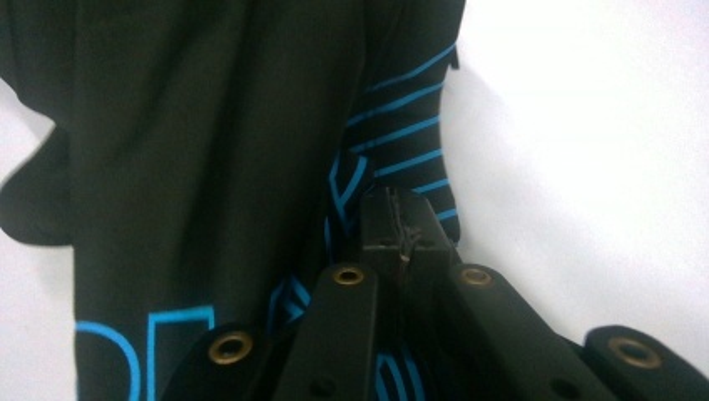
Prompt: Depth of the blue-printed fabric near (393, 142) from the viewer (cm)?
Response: The blue-printed fabric near (393, 142) sits about 12.1 cm away.

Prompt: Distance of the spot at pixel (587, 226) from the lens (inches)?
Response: About 5.1 in from the camera.

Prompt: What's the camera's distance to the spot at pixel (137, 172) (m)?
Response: About 0.079 m.

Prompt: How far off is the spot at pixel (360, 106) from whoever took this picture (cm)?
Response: Somewhere near 11.5 cm.

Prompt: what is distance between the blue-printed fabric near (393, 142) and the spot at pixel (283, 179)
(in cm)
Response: I get 4.8 cm.

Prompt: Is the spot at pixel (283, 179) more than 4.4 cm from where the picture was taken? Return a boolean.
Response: true

